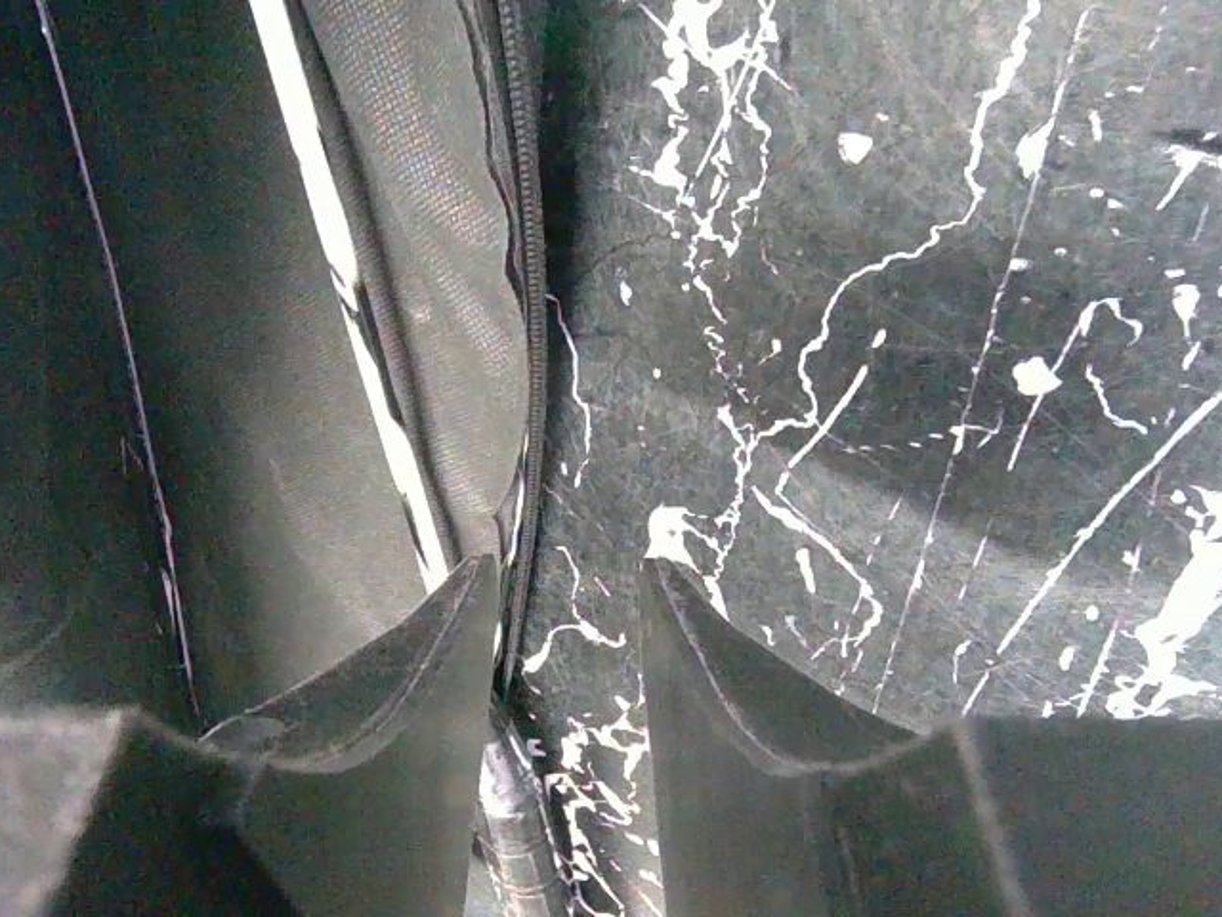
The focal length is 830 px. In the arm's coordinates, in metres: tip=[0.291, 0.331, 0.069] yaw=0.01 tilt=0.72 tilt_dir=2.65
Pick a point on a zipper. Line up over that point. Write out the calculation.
Zipper: pixel (522, 138)
Going straight down, the gripper lands at: (711, 460)
Error right in the picture ≈ -0.041 m
Error up in the picture ≈ 0.065 m
Picture right, in the arm's axes = (cos(yaw), sin(yaw)) = (cos(0.01), sin(0.01)) = (1.000, 0.010)
Picture up, in the arm's axes = (-sin(yaw), cos(yaw)) = (-0.010, 1.000)
Move = error right × picture right + error up × picture up = -0.041 × (1.000, 0.010) + 0.065 × (-0.010, 1.000) = (-0.042, 0.065) m
Target = tip + move = (0.291, 0.331) + (-0.042, 0.065) = (0.249, 0.396) m
Length of the move = √((-0.042)² + 0.065²) = 0.077 m
Lined up before moving (within 0.02 m)? 0.077 ≥ 0.02, so no
